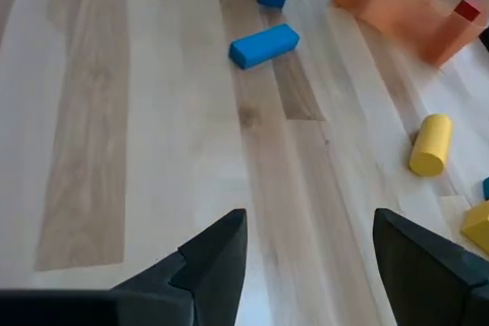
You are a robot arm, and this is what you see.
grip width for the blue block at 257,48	1 inch
